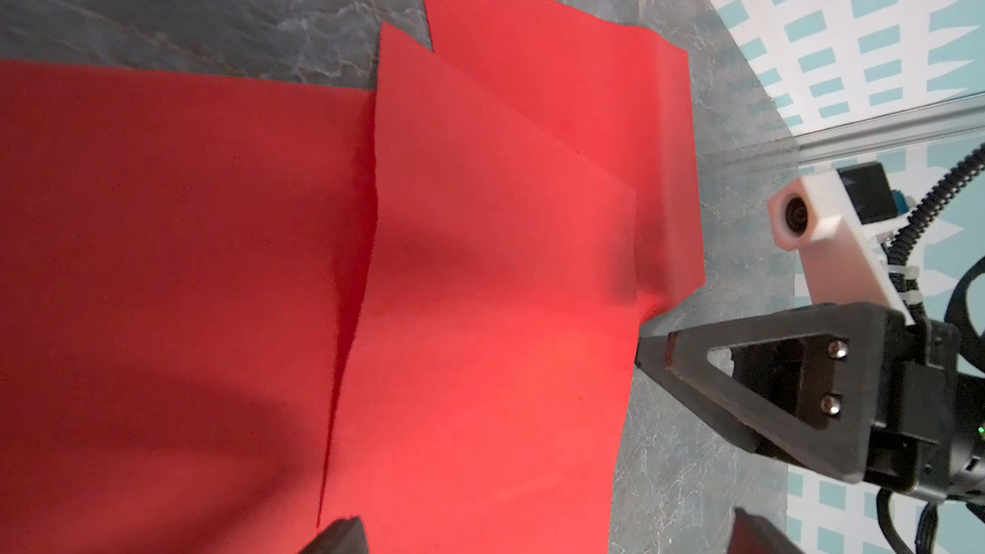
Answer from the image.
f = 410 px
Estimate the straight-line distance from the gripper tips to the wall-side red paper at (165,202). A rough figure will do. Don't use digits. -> Eleven centimetres.
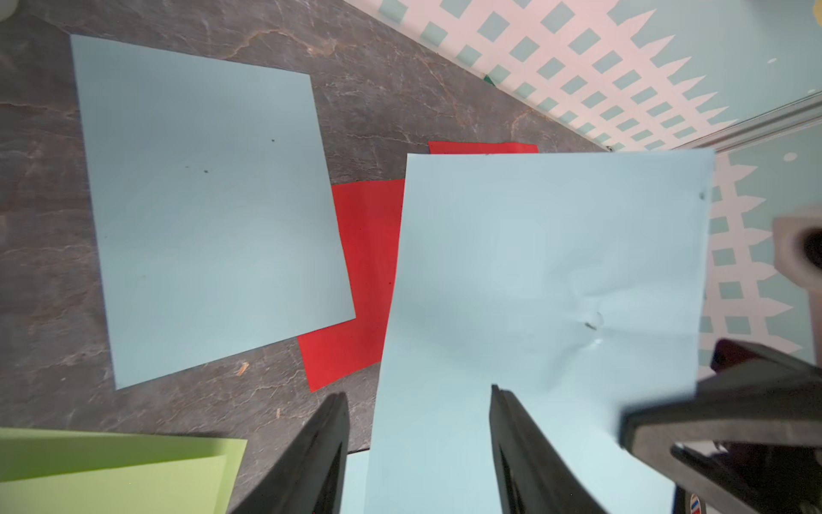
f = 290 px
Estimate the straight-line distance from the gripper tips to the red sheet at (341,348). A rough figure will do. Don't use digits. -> Fifteen centimetres.
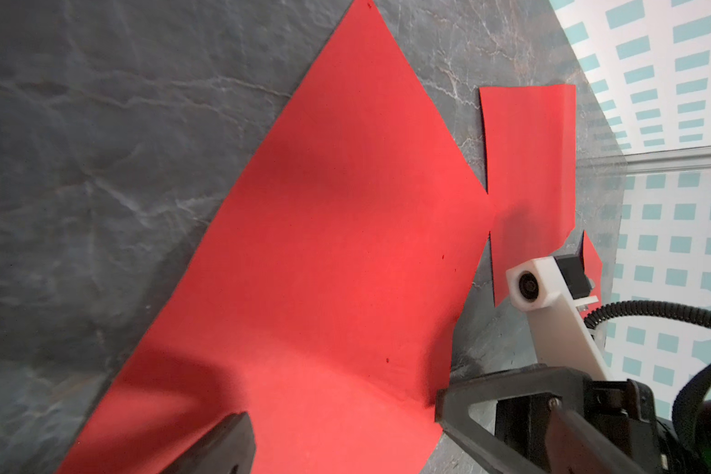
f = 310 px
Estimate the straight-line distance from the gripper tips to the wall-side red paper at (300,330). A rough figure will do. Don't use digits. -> Five centimetres.
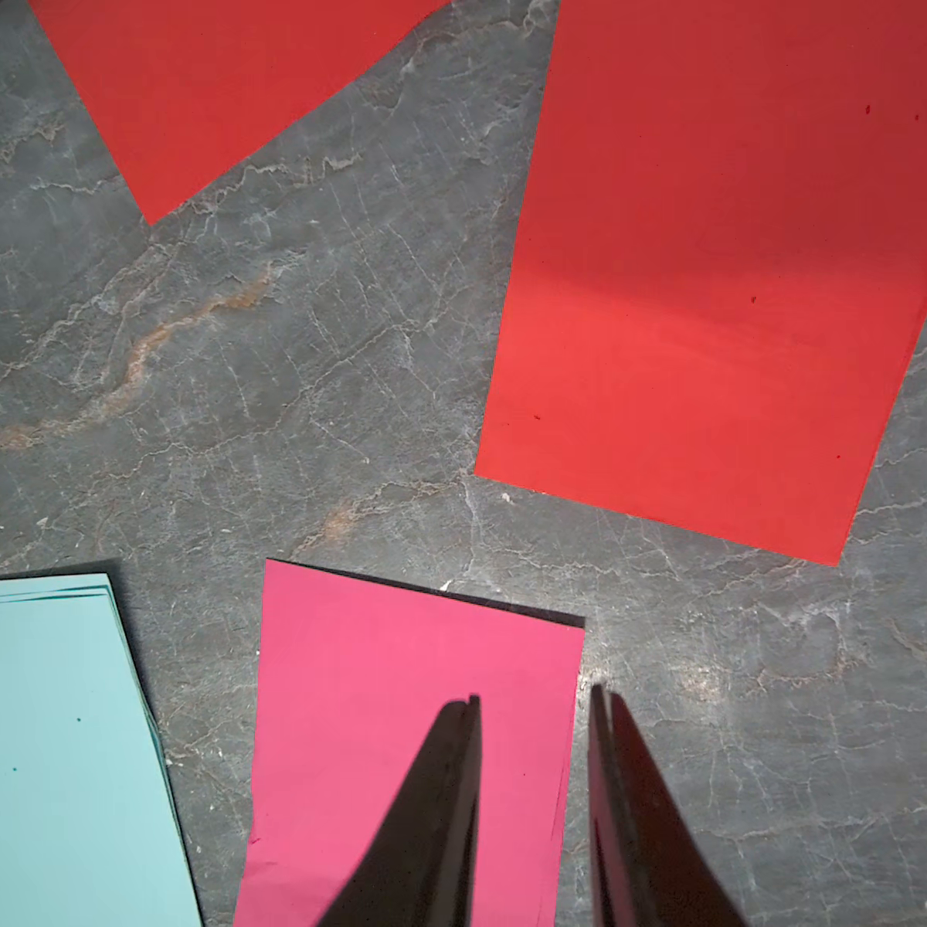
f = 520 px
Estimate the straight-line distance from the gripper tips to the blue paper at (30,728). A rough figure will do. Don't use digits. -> Thirty-two centimetres.
